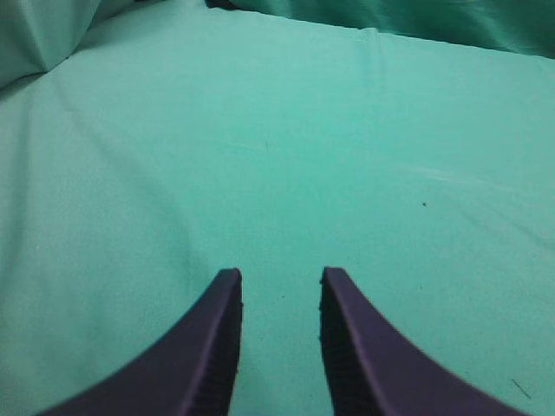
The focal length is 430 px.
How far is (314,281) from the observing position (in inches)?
11.14

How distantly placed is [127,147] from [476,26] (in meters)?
0.532

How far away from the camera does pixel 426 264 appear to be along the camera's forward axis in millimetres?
301

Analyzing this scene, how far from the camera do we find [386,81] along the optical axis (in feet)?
1.656

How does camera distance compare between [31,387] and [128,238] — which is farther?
[128,238]

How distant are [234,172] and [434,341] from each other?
0.650 ft

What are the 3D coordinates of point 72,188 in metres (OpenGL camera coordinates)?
(-0.159, 0.004, -0.333)

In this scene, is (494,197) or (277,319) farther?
(494,197)

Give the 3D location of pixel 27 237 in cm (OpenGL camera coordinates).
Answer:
(-17.0, -3.0, -29.3)

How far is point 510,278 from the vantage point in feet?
0.982

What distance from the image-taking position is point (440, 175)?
15.01 inches

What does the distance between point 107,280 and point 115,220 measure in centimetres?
5.3

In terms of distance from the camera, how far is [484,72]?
1.788 ft

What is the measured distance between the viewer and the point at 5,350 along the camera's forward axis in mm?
233

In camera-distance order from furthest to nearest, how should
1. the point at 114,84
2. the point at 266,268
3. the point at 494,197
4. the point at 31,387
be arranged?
the point at 114,84 → the point at 494,197 → the point at 266,268 → the point at 31,387

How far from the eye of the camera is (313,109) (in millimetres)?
447

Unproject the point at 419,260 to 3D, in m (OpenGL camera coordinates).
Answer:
(0.101, -0.047, -0.304)

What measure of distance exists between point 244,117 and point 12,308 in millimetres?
255

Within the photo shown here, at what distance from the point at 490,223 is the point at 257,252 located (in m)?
0.187

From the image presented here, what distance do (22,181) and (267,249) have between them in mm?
199

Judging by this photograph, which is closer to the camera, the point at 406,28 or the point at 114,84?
the point at 114,84

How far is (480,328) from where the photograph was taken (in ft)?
0.870

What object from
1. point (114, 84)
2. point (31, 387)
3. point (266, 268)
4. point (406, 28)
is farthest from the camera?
point (406, 28)
